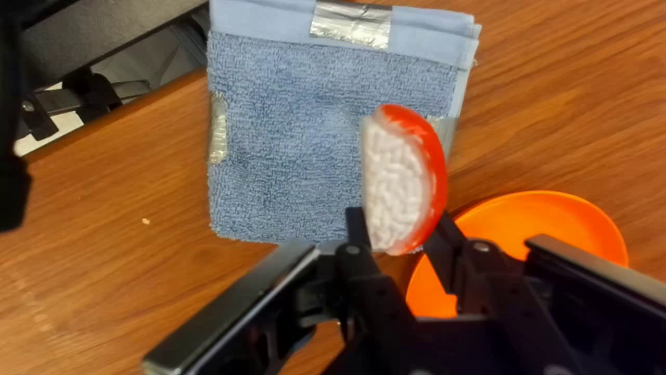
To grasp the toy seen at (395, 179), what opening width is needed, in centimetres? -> 3 cm.
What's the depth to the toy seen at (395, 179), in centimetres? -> 14 cm.
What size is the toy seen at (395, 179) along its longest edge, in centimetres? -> 6 cm.
